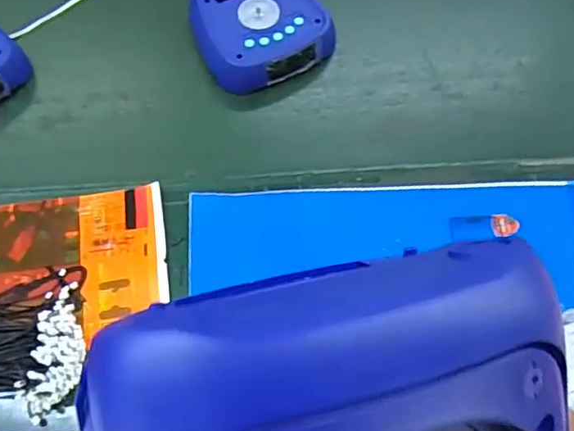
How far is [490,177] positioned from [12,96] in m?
0.570

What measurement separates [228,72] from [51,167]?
0.233 m

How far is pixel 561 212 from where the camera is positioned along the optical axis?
1.981 ft

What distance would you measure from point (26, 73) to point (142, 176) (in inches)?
8.37

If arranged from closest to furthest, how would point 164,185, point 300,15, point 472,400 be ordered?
point 472,400
point 164,185
point 300,15

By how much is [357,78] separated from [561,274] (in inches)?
12.71

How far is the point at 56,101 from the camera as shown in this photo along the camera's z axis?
64.7 cm

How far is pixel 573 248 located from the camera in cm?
59.1

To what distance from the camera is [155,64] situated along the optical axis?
67.7cm

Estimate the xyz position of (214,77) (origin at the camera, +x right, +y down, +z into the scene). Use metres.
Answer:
(-0.090, -0.169, 0.661)

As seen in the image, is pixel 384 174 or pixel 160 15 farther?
pixel 160 15

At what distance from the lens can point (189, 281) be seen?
0.551 m

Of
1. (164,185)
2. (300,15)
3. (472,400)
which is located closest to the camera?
(472,400)

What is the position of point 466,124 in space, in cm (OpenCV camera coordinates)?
(21.1, -10.8, 66.4)

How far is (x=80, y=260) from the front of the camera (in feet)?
1.820

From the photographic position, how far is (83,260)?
0.555 meters

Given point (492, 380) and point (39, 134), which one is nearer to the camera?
point (492, 380)

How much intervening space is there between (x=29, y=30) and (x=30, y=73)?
0.205 feet

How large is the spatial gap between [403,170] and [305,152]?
112 millimetres

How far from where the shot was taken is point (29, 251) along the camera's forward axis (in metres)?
0.555

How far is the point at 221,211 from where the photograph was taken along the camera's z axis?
1.926 ft

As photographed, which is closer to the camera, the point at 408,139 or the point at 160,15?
the point at 408,139

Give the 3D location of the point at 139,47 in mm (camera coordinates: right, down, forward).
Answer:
(-190, -216, 688)
